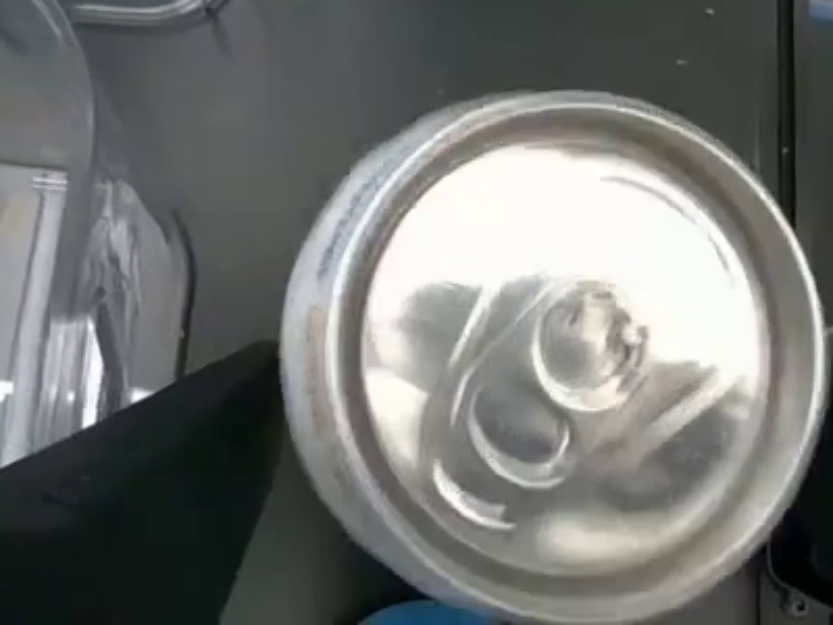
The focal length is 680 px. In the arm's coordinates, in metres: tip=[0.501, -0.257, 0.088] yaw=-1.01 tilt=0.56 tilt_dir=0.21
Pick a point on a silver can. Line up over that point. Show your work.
Silver can: at (554, 326)
Spot straight below the gripper: (517, 374)
Offset right in the picture ≈ -0.004 m
Offset up in the picture ≈ 0.005 m
Picture right, in the arm's axes = (cos(yaw), sin(yaw)) = (cos(-1.01), sin(-1.01)) = (0.532, -0.847)
Picture up, in the arm's axes = (-sin(yaw), cos(yaw)) = (0.847, 0.532)
Move = offset right · picture right + offset up · picture up = -0.004 · (0.532, -0.847) + 0.005 · (0.847, 0.532) = (0.002, 0.006) m
Goal = tip + move = (0.501, -0.257) + (0.002, 0.006) = (0.503, -0.251) m
Distance to move = √(0.002² + 0.006²) = 0.006 m
Lined up to begin with (within 0.02 m)? 0.006 < 0.02, so yes
